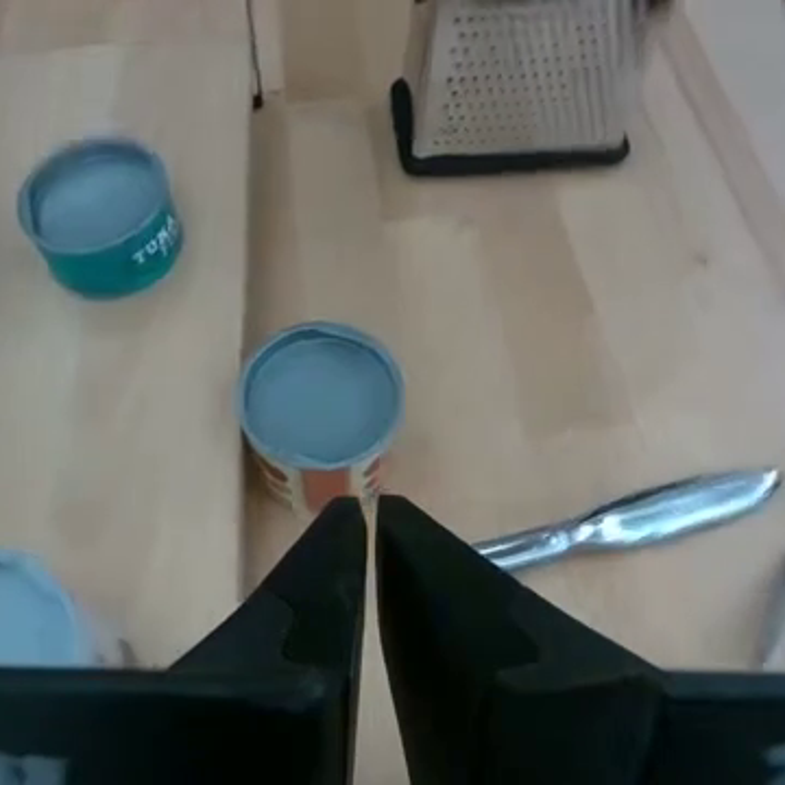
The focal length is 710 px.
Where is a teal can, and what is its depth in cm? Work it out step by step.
Location: (103, 214)
Edges: (80, 142), (118, 296)
Size in the image = sqrt((118 - 80)^2 + (296 - 142)^2) = 159 px
Physical size ≈ 7.1 cm
Depth = focal length * physical size / size in the image = 710 * 7.1 / 159 = 31.7 cm
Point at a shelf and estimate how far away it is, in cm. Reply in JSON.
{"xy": [160, 306], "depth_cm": 30.8}
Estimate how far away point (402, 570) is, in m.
0.085
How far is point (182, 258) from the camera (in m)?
0.319
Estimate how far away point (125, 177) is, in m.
0.304
